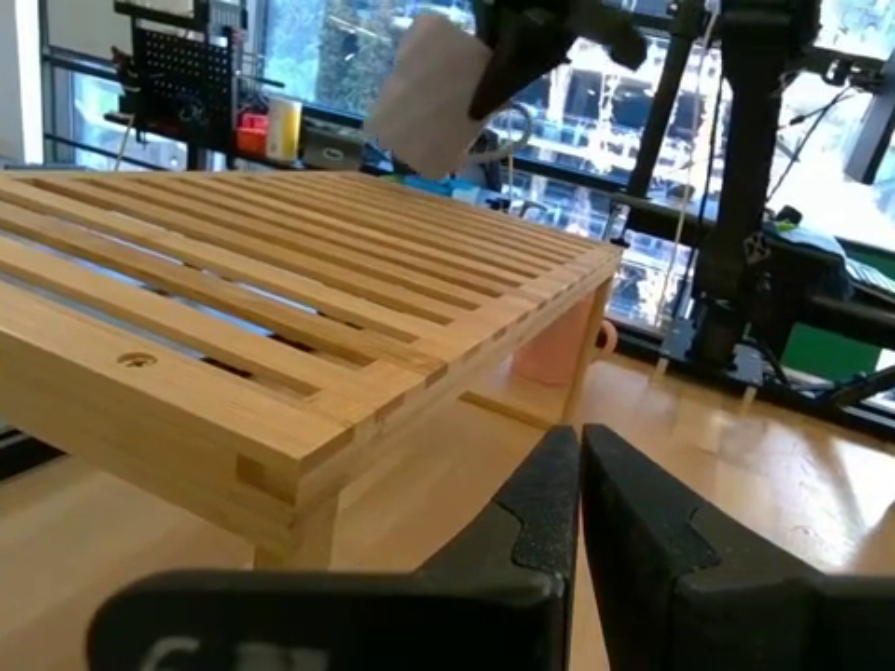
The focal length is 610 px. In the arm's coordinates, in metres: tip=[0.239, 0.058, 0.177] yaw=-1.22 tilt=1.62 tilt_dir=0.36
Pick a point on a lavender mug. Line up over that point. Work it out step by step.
Lavender mug: at (429, 90)
Going straight down, the gripper lands at: (545, 538)
Offset right in the picture ≈ -0.096 m
Offset up in the picture ≈ 0.371 m
Picture right, in the arm's axes = (cos(yaw), sin(yaw)) = (cos(-1.22), sin(-1.22)) = (0.344, -0.939)
Picture up, in the arm's axes = (-sin(yaw), cos(yaw)) = (0.939, 0.344)
Move = offset right × picture right + offset up × picture up = -0.096 × (0.344, -0.939) + 0.371 × (0.939, 0.344) = (0.315, 0.218) m
Target = tip + move = (0.239, 0.058) + (0.315, 0.218) = (0.554, 0.276) m
Length of the move = √(0.315² + 0.218²) = 0.383 m
Already lined up (within 0.02 m)? 0.383 ≥ 0.02, so no
